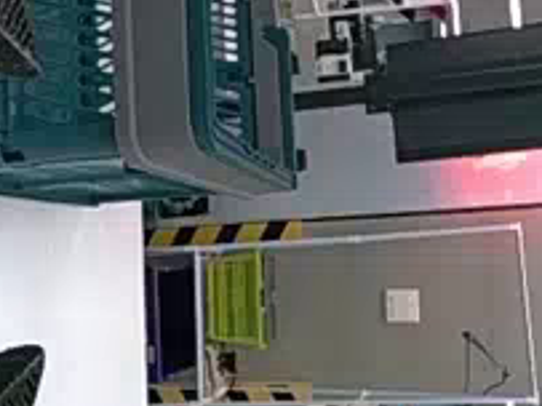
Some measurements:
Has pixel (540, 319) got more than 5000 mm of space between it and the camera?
no

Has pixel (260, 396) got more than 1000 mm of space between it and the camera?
yes

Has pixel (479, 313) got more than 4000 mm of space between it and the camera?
no

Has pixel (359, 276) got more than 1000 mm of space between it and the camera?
yes

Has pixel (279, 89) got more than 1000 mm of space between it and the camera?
no

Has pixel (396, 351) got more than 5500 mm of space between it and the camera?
no

